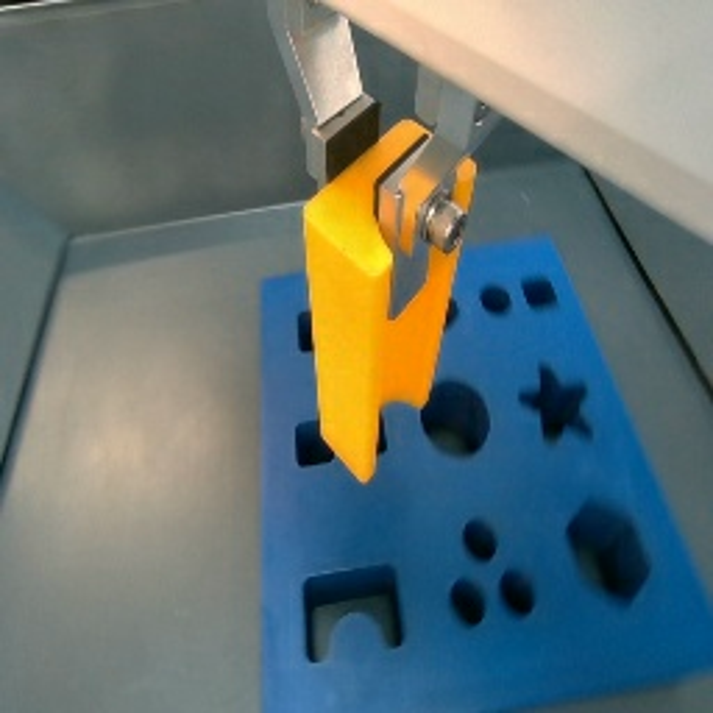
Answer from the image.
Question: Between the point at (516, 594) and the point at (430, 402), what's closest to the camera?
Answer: I'd say the point at (516, 594).

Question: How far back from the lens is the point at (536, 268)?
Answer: Roughly 326 mm from the viewpoint.

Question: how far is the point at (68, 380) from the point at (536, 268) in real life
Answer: It comes to 381 mm.

